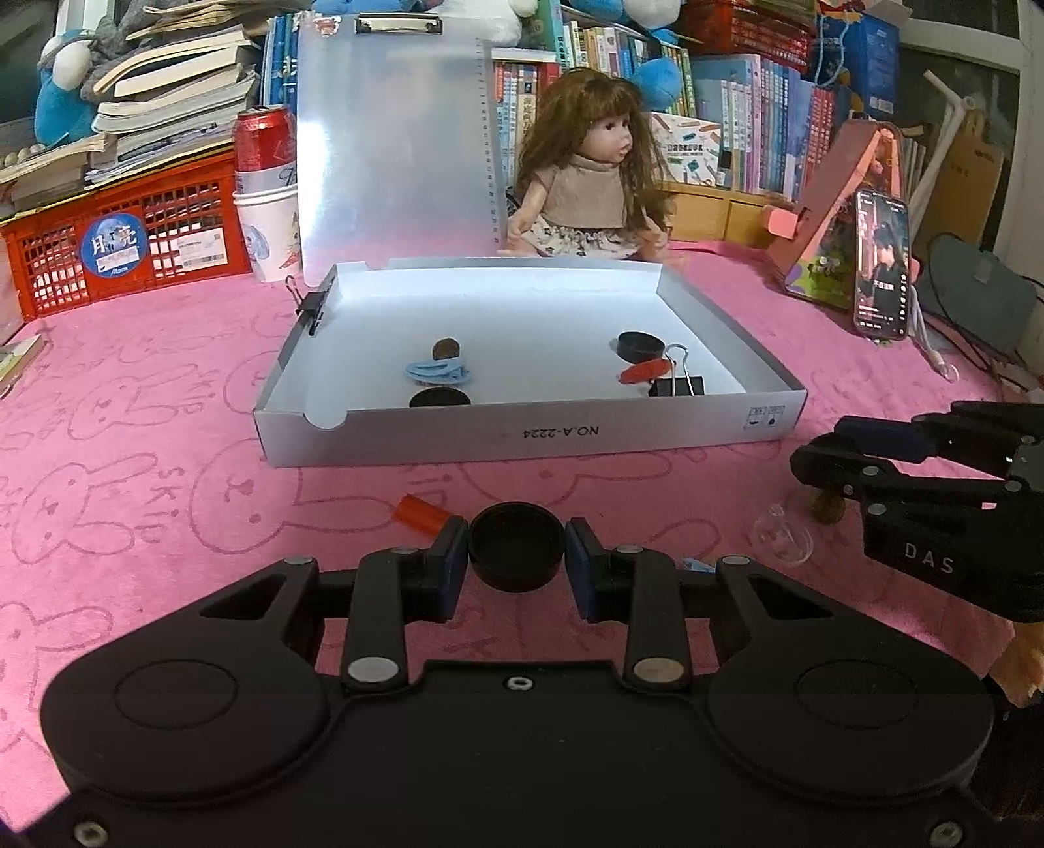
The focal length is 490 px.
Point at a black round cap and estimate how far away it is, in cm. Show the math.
Position in the image: (516, 545)
Edge pixels: (517, 501), (517, 593)
Apparent span = 593 - 501 = 92 px
Real span ~ 3.2 cm
Depth = focal length * real span / apparent span = 490 * 3.2 / 92 = 17.0 cm
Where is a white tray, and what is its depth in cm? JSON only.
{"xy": [536, 434], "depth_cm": 23.4}
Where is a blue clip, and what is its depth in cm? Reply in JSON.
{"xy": [436, 372], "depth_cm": 28.6}
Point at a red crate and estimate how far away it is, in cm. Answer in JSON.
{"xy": [123, 242], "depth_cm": 40.9}
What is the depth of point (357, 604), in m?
0.076
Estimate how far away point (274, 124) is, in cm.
35.8
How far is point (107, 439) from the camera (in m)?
0.227
